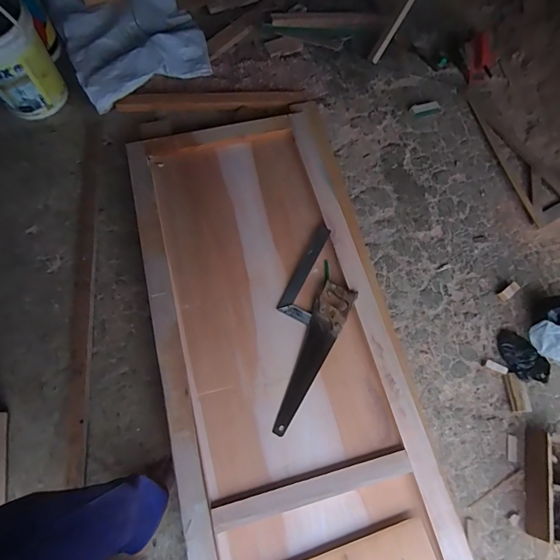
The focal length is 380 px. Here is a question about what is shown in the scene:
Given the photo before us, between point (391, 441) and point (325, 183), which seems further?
point (325, 183)

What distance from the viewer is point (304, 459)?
3.636 feet

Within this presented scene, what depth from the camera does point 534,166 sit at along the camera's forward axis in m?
1.631

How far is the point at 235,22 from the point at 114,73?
0.636m

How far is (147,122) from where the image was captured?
1.602 metres

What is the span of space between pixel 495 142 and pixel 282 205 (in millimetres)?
1049

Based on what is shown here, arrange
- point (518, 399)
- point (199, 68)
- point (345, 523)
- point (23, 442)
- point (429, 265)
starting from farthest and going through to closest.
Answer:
point (199, 68) > point (429, 265) > point (518, 399) > point (23, 442) > point (345, 523)

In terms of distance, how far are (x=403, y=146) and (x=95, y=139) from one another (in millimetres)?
1327

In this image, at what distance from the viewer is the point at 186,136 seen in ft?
4.899

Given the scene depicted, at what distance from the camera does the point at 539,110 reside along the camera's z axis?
1705 mm

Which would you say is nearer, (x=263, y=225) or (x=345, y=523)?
(x=345, y=523)

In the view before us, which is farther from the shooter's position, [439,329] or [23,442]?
[439,329]

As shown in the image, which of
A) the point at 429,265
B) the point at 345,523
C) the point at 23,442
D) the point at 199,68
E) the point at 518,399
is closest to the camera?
the point at 345,523

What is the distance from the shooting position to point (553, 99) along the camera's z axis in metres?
1.714

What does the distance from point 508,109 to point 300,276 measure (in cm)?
131.7

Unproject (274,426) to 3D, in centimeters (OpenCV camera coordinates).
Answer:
(-1.6, 44.8, 114.9)

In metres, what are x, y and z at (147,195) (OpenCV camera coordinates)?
(-0.505, -0.323, 1.436)

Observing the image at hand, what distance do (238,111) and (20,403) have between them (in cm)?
137.6

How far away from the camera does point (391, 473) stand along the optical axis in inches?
42.56

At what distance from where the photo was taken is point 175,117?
1628 millimetres

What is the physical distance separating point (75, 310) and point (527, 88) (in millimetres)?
2182

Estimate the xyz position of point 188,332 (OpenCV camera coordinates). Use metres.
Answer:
(-0.301, 0.171, 1.235)

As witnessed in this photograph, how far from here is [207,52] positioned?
1.758 metres
